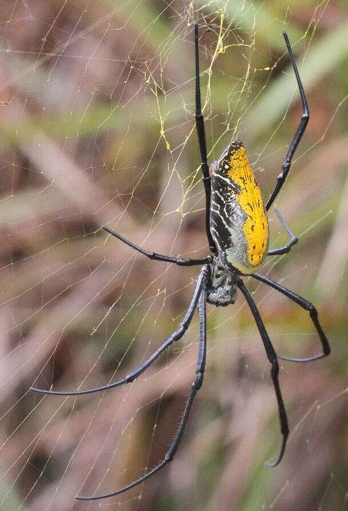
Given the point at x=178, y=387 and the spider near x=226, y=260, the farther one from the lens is the point at x=178, y=387.
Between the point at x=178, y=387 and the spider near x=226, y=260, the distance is 0.076 metres.
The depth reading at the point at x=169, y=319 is 0.237 metres.
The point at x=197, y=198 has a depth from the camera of 0.239 metres.
